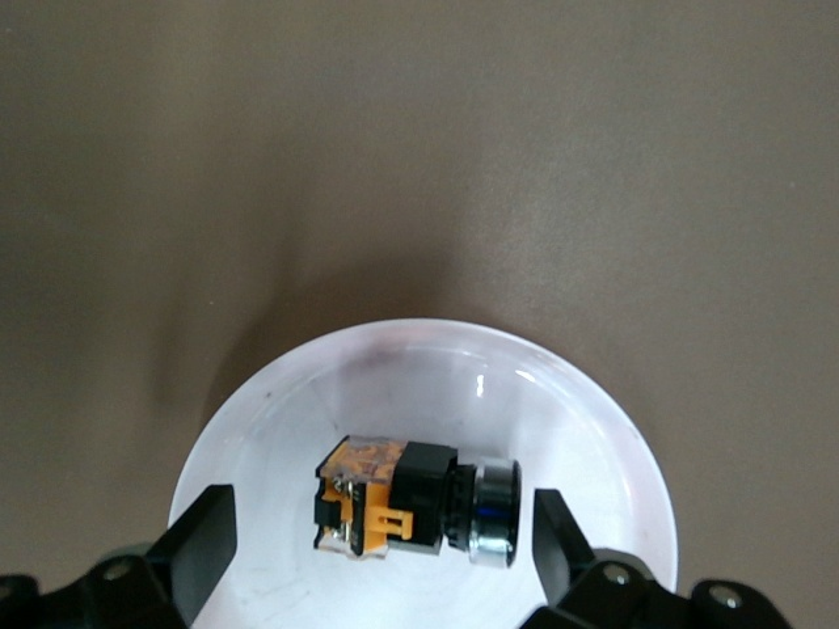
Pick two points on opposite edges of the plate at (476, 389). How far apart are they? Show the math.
True size ≈ 17.3 cm
Edge pixels: (181, 474), (661, 474)
Apparent size = 661 - 181 = 480 px
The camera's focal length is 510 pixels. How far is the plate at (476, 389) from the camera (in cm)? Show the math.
Distance = focal length × true size / apparent size = 510 × 17.3 / 480 = 18.4 cm
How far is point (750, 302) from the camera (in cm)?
19.0
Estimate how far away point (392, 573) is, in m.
0.200
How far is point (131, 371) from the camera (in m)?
0.194
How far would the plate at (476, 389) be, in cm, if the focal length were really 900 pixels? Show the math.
Distance = focal length × true size / apparent size = 900 × 17.3 / 480 = 32.4 cm
